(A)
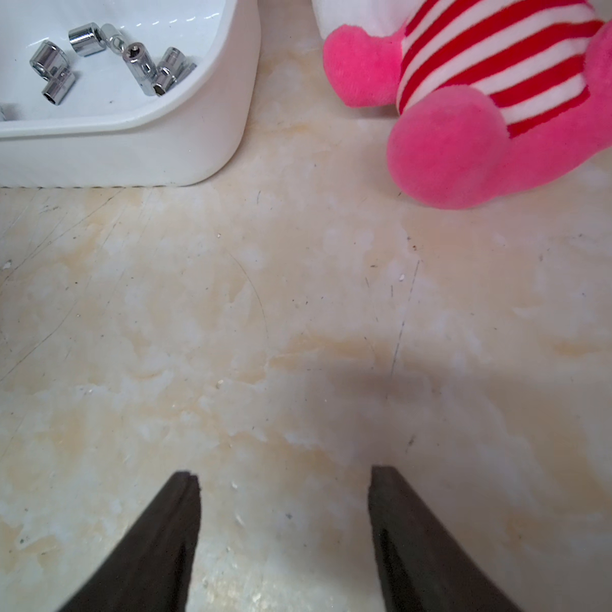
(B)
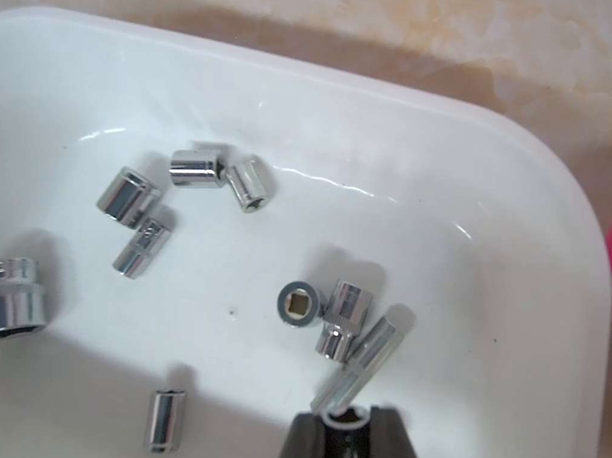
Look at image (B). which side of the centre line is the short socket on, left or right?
Left
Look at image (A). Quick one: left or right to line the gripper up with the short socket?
Left
